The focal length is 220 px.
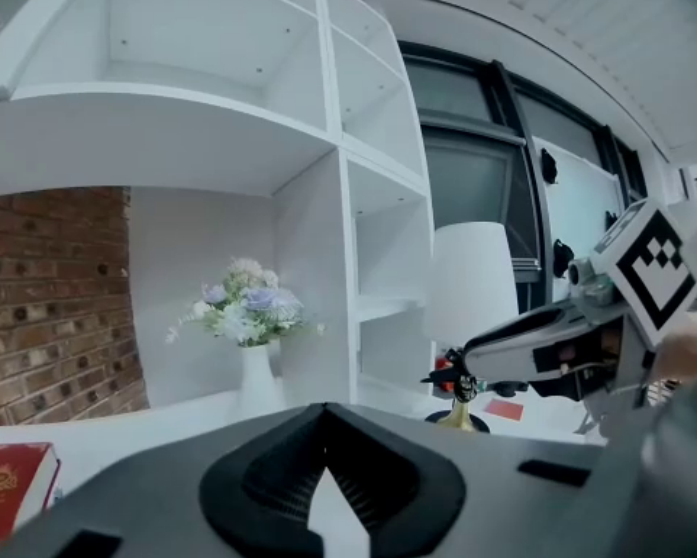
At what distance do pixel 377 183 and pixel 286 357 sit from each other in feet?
1.299

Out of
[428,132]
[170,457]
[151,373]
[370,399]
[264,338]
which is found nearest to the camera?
[170,457]

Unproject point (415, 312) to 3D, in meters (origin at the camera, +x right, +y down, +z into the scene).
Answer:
(0.159, 0.078, 0.513)

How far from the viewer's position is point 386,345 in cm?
57.4

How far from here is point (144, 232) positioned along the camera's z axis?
620 millimetres

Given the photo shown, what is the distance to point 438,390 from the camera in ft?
3.694

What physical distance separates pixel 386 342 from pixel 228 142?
0.552 m

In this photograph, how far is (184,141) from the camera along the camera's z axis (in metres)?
0.213

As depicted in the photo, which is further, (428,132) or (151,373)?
(428,132)

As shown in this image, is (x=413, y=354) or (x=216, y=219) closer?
(x=413, y=354)

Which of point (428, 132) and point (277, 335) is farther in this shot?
point (428, 132)

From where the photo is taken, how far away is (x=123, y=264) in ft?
1.881

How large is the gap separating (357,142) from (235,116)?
0.191 meters

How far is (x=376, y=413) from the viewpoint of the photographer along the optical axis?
0.092 meters

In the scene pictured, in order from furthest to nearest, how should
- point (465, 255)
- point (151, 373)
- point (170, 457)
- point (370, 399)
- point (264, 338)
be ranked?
point (151, 373), point (370, 399), point (264, 338), point (465, 255), point (170, 457)

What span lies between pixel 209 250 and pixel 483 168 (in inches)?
59.91

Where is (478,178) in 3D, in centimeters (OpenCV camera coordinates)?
(78.6, -59.6, 118.0)

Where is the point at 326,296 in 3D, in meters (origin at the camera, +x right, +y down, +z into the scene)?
(-0.033, 0.026, 0.328)

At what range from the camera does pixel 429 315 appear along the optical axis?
13.00 inches

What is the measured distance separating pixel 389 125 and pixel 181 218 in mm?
760

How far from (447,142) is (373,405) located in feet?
4.357

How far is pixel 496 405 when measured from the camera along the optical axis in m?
0.933

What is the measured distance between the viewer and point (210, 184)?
34.9cm
